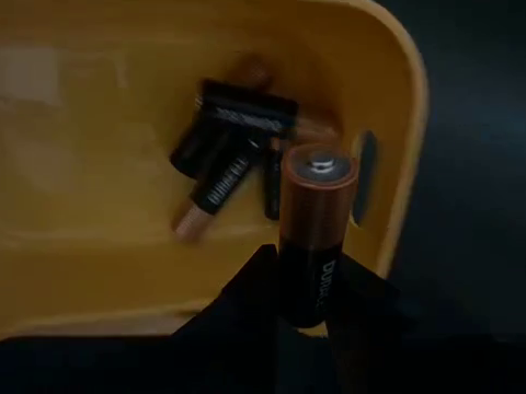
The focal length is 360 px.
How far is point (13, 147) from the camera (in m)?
0.128
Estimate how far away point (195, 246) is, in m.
0.152
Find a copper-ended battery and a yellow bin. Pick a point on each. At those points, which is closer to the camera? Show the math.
Copper-ended battery: at (319, 169), depth ≈ 7.4 cm
Yellow bin: at (56, 81), depth ≈ 12.3 cm
Compare the depths: 7.4 < 12.3
Answer: copper-ended battery
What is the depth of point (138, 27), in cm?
12.2
